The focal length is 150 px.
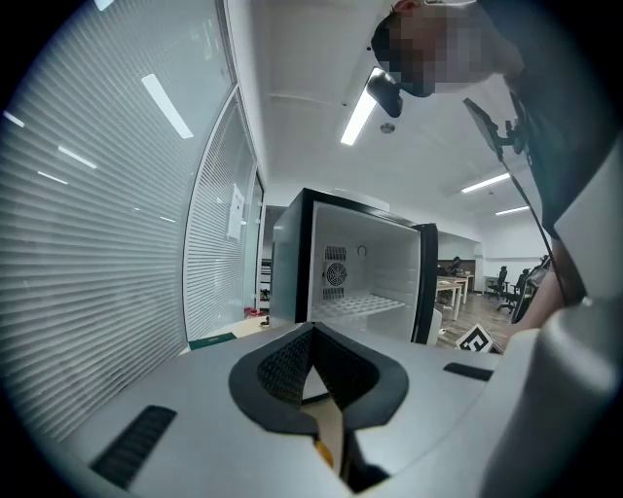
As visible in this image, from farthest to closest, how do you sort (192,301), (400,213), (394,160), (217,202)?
(400,213) > (394,160) > (217,202) > (192,301)

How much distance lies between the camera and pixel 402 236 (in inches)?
17.44

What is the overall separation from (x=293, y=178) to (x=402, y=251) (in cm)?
291.5

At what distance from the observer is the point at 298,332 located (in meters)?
0.092

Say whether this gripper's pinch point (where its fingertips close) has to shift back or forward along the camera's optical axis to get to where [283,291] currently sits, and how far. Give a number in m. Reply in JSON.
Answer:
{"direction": "forward", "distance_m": 0.216}

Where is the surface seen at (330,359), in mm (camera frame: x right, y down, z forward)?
(12, 69, 81)

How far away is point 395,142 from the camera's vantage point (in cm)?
213.3

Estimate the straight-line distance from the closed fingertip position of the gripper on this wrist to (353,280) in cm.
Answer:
47.5

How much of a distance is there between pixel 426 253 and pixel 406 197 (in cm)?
377.8

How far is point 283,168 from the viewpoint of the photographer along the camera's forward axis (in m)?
2.804

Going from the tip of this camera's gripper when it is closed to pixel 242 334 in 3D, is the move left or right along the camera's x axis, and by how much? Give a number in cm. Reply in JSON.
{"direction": "left", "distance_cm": 31.9}

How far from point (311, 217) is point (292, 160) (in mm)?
3233

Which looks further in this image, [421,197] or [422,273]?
[421,197]

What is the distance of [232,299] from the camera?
1304 millimetres

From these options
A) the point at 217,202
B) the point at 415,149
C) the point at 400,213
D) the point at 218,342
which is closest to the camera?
the point at 218,342

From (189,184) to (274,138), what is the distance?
8.296ft

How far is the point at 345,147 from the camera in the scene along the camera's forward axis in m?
2.478

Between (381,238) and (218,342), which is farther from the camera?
(381,238)

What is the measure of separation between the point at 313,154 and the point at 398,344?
3.390 metres

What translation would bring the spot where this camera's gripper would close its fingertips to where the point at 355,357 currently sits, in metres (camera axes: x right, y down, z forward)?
(0.015, 0.000, -0.047)

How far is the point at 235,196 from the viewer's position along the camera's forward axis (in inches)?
48.58

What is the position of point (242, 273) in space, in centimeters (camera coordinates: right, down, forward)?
(-81.2, 26.5, 165.0)

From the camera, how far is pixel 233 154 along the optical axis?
1.035 meters

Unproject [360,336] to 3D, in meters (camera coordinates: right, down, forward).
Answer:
(0.032, 0.055, 0.085)

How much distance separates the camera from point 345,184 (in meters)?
3.025

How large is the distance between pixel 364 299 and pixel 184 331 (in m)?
0.889

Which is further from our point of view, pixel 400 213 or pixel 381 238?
pixel 400 213
